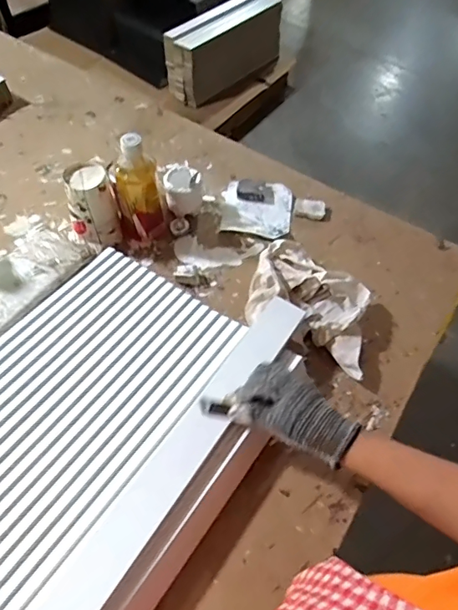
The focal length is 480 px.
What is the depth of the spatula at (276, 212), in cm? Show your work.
Edges: (220, 204), (325, 216)
Real span ≈ 18.7 cm
Span in pixels = √((325 − 220)² + (216 − 204)²) = 106 px
Depth = focal length × real span ÷ span in pixels = 480 × 18.7 ÷ 106 = 84.7 cm
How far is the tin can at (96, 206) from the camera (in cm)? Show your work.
Edges: (82, 163), (100, 249)
Real span ≈ 14.0 cm
Span in pixels = √((100 − 82)² + (249 − 163)²) = 88 px
Depth = focal length × real span ÷ span in pixels = 480 × 14.0 ÷ 88 = 76.4 cm
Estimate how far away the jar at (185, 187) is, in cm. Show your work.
Edges: (183, 164), (183, 217)
Real span ≈ 8.9 cm
Span in pixels = 217 − 164 = 53 px
Depth = focal length × real span ÷ span in pixels = 480 × 8.9 ÷ 53 = 80.6 cm
